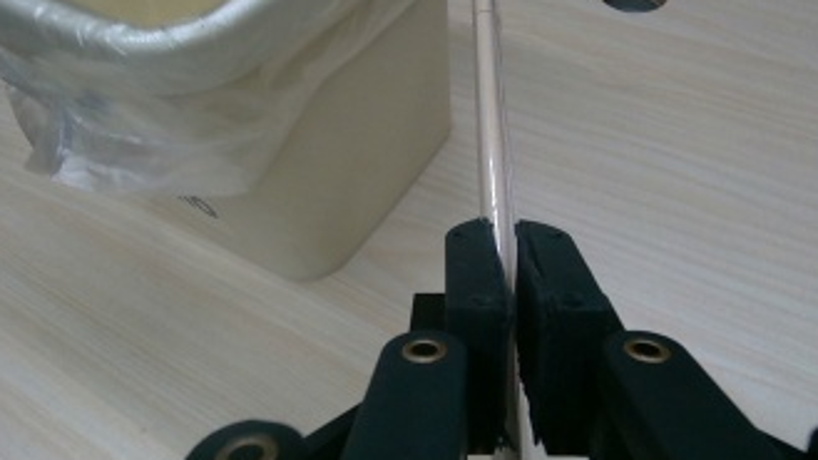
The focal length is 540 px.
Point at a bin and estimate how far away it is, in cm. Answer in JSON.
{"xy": [307, 105], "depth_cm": 19.6}
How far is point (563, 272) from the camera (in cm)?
8.5
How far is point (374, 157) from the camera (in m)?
0.253
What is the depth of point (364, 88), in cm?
22.2
